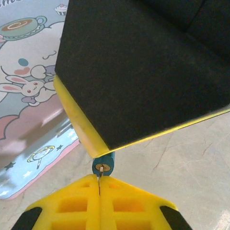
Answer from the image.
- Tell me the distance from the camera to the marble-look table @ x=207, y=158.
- Roughly 18.3 centimeters from the viewpoint.
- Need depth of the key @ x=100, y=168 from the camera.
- 9.8 centimeters, roughly.
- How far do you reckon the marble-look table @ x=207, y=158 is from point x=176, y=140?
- I'd say 3.1 centimeters.
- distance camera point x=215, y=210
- The camera is 15.8 centimeters from point x=215, y=210.
